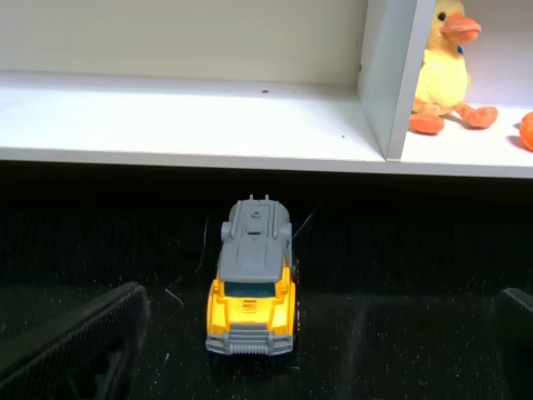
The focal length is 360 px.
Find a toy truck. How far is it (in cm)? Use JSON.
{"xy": [253, 289], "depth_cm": 23.1}
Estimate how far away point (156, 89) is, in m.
0.41
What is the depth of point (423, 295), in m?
0.30
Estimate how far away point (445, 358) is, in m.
0.26
